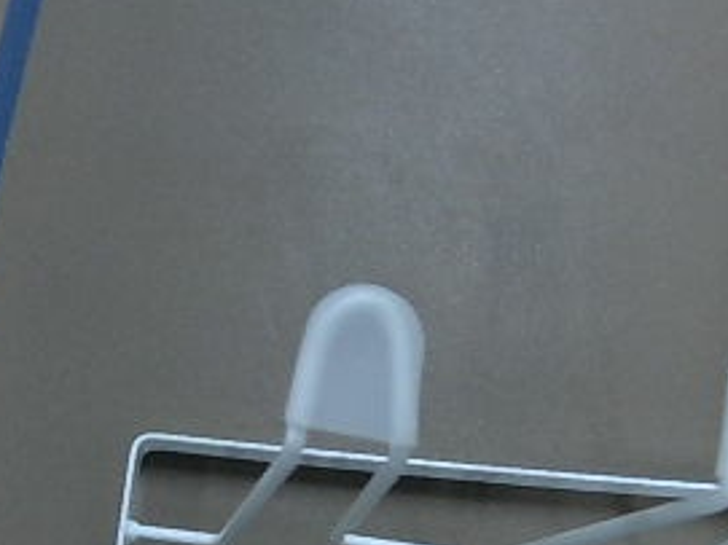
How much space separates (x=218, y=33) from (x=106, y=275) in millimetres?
87

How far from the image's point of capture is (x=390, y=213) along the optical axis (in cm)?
37.7

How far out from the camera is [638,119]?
0.396 metres

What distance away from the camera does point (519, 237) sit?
0.378 m

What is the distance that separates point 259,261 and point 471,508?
0.312ft

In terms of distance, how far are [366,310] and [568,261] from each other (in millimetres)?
190

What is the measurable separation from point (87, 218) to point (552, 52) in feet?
0.504

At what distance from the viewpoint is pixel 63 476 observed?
339mm

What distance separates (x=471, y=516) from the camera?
1.132 feet

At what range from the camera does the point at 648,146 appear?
39.3 cm

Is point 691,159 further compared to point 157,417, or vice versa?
point 691,159

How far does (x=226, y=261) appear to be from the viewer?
14.45 inches

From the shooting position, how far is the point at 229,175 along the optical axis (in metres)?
0.377

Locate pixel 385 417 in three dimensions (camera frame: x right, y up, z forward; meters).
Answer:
(0.003, -0.023, 0.193)

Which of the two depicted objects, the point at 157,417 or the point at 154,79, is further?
the point at 154,79

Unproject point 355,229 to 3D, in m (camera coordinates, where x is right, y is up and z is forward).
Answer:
(-0.003, 0.013, 0.374)

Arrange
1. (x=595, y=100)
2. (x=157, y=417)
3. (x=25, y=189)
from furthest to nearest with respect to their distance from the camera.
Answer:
(x=595, y=100), (x=25, y=189), (x=157, y=417)

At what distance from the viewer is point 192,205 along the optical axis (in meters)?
0.373

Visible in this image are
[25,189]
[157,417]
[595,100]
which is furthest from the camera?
[595,100]

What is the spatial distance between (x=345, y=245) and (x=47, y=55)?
11.0cm

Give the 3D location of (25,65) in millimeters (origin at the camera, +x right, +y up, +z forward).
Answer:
(-104, 63, 385)

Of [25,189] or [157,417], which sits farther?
[25,189]

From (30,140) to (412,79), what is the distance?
0.387 feet
